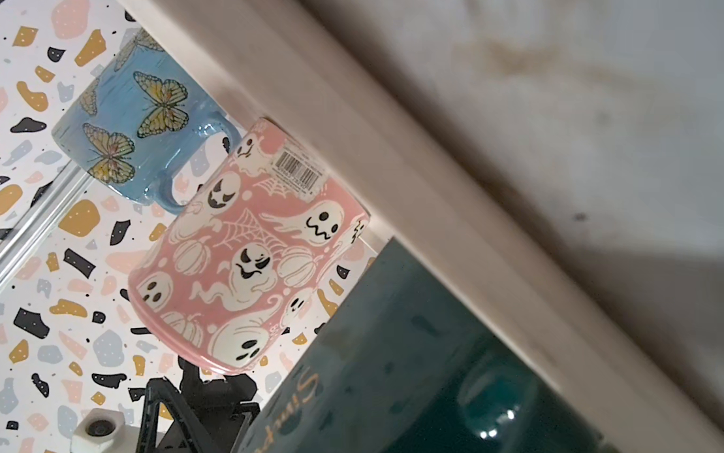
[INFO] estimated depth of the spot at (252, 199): 0.231 m
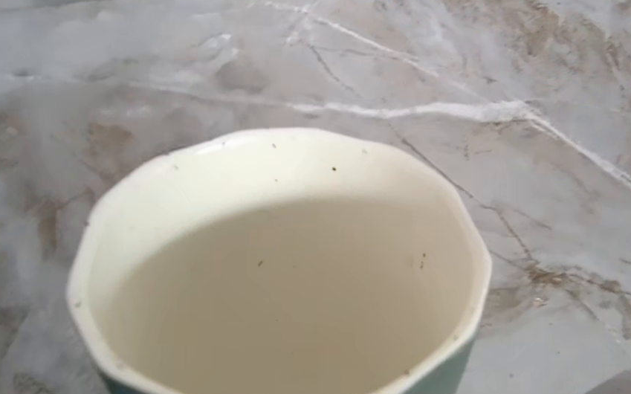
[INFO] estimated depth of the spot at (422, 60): 0.302 m
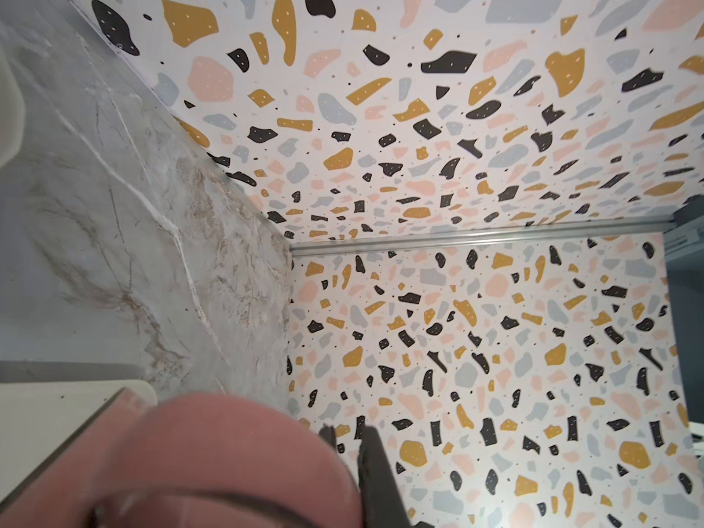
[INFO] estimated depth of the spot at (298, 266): 0.842 m
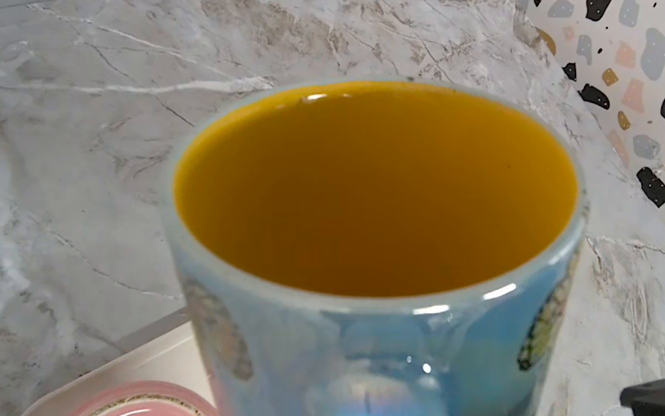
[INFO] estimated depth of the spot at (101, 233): 0.385 m
